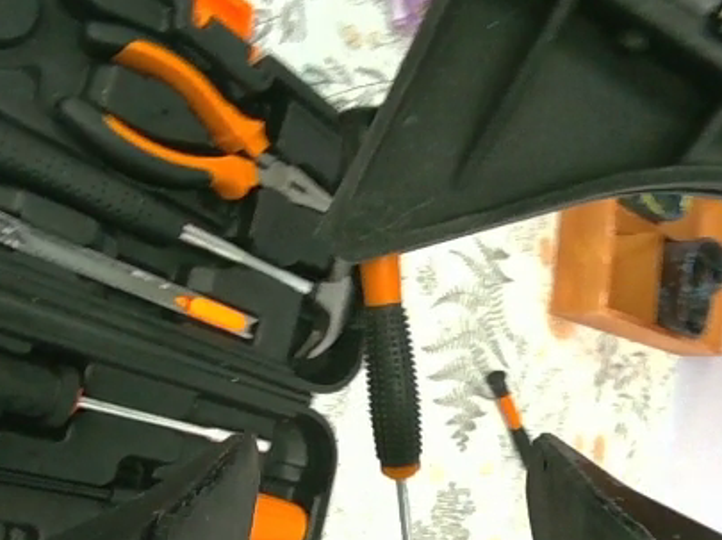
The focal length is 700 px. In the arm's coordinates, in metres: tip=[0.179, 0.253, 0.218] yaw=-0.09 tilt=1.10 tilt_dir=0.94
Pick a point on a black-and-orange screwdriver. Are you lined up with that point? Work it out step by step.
Black-and-orange screwdriver: pixel (393, 387)
Where the gripper would land if lowered straight down: (74, 410)
Gap right in the picture ~ 0.021 m
Gap up in the picture ~ 0.012 m
Picture right, in the arm's axes = (cos(yaw), sin(yaw)) = (cos(-0.09), sin(-0.09)) = (0.996, -0.090)
Picture up, in the arm's axes = (-sin(yaw), cos(yaw)) = (0.090, 0.996)
Move = gap right * picture right + gap up * picture up = 0.021 * (0.996, -0.090) + 0.012 * (0.090, 0.996) = (0.022, 0.010) m
New position = tip + move = (0.179, 0.253) + (0.022, 0.010) = (0.201, 0.263) m
Length of the move = sqrt(0.022**2 + 0.010**2) = 0.024 m
Lined up (within 0.02 m)? 0.024 >= 0.02, so no
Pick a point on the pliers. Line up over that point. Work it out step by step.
Pliers: pixel (234, 173)
Where the gripper would land if lowered straight down: (74, 410)
Gap right in the picture ~ 0.074 m
Gap up in the picture ~ 0.108 m
Picture right, in the arm's axes = (cos(yaw), sin(yaw)) = (cos(-0.09), sin(-0.09)) = (0.996, -0.090)
Picture up, in the arm's axes = (-sin(yaw), cos(yaw)) = (0.090, 0.996)
Move = gap right * picture right + gap up * picture up = 0.074 * (0.996, -0.090) + 0.108 * (0.090, 0.996) = (0.083, 0.101) m
New position = tip + move = (0.179, 0.253) + (0.083, 0.101) = (0.262, 0.354) m
Length of the move = sqrt(0.083**2 + 0.101**2) = 0.131 m
Lined up already (within 0.02 m)? 0.131 >= 0.02, so no
